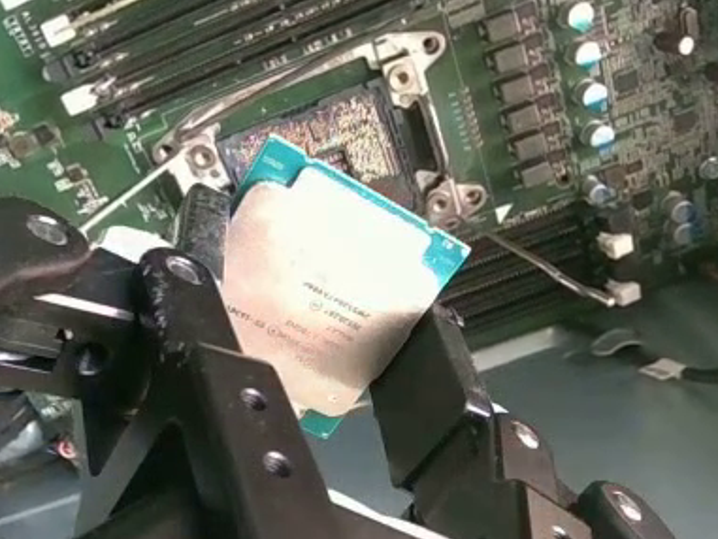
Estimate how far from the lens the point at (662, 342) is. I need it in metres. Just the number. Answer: 0.281
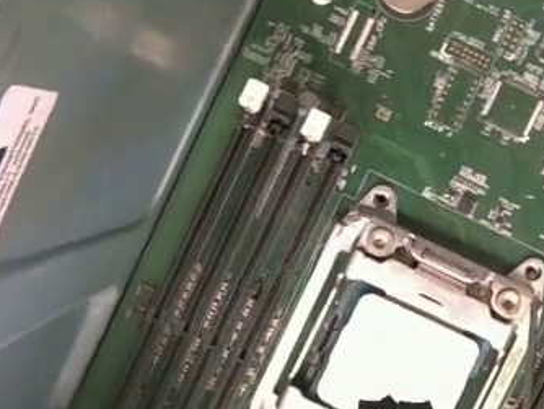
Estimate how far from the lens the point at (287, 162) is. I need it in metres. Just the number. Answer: 0.209
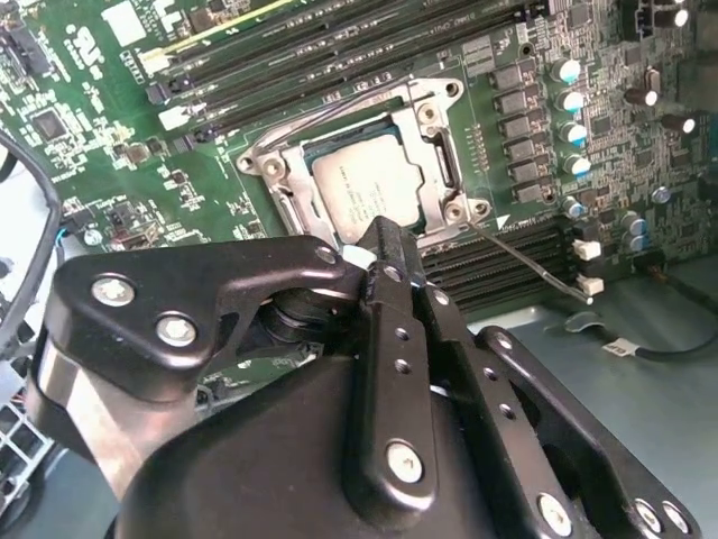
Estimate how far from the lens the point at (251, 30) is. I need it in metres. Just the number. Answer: 0.173
